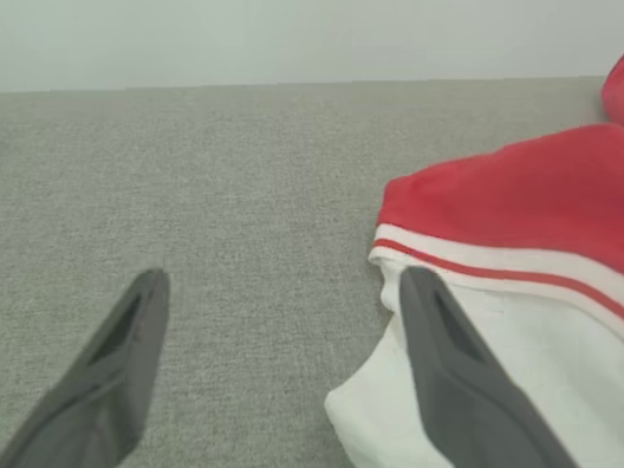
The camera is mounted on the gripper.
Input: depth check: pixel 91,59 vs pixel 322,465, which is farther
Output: pixel 91,59
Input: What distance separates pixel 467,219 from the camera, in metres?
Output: 0.228
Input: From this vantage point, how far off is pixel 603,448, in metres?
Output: 0.163
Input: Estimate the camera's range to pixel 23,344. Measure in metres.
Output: 0.207
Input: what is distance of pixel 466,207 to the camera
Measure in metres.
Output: 0.228
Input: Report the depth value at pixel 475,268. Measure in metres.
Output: 0.217
